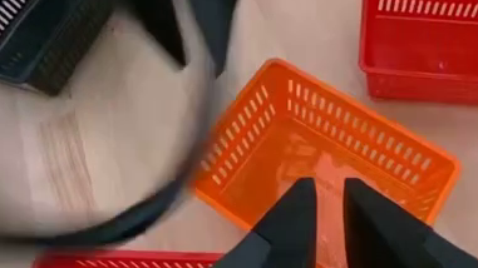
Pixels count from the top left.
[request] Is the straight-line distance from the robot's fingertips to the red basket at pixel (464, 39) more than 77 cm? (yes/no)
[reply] No.
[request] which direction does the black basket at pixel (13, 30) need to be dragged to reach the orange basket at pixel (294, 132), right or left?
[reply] Right.
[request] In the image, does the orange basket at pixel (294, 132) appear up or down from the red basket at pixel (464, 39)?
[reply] Down.
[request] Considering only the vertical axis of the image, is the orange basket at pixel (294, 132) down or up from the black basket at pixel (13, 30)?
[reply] Down.
